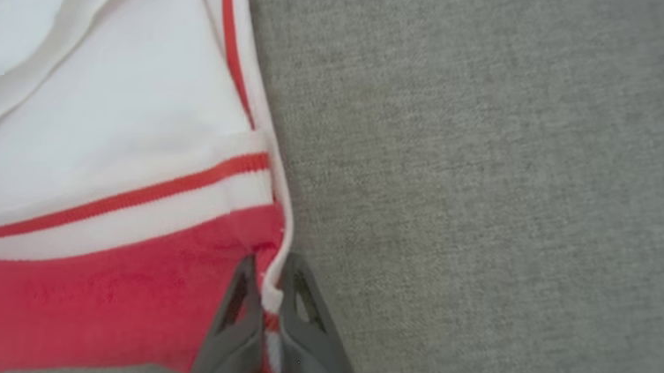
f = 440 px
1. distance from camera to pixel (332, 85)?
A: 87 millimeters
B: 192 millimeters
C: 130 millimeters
C
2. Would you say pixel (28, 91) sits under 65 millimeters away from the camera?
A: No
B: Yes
A
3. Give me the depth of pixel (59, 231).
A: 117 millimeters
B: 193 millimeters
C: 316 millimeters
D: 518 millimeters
A
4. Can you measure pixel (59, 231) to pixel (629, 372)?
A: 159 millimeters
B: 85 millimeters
A
